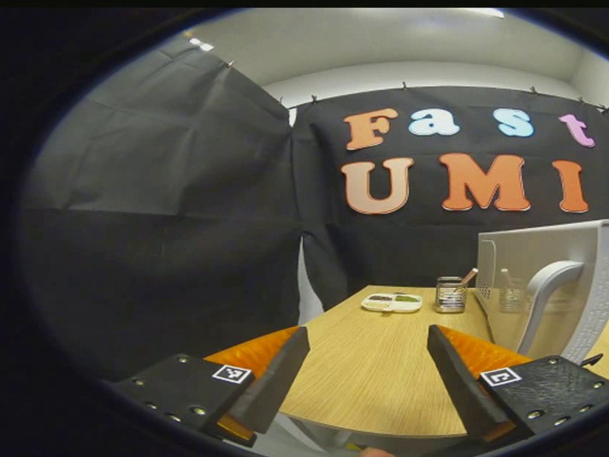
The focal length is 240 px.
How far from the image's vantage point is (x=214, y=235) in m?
0.798

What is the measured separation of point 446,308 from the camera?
0.467 meters

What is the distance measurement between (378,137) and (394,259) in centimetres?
66.4

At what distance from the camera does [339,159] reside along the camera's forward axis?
1.120 meters

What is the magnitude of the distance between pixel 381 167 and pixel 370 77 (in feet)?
2.928

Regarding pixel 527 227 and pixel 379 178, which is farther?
pixel 379 178

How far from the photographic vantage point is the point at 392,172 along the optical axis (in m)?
0.962

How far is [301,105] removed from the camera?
4.213ft

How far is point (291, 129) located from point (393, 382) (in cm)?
139.5

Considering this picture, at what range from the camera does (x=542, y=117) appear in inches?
22.24

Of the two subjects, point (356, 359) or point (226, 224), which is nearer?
point (356, 359)

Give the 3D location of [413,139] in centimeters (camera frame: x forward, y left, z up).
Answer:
(94.9, -48.5, 48.5)

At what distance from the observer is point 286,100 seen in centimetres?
152.5

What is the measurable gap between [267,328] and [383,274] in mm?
578

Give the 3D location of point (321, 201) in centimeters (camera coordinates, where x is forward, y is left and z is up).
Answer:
(118.5, -8.3, 15.7)

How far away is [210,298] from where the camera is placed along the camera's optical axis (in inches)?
29.11

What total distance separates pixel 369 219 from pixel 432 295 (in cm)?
48.4

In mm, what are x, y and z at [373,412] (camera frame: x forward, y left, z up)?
(176, -57, -229)

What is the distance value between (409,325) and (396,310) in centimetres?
9.7

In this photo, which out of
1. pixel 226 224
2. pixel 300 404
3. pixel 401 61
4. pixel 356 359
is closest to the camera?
pixel 300 404

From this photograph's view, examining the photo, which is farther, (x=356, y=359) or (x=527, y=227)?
(x=527, y=227)

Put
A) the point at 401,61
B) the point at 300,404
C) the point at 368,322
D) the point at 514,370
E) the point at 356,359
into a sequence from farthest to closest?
1. the point at 401,61
2. the point at 368,322
3. the point at 356,359
4. the point at 300,404
5. the point at 514,370

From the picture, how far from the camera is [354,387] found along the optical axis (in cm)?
23.7
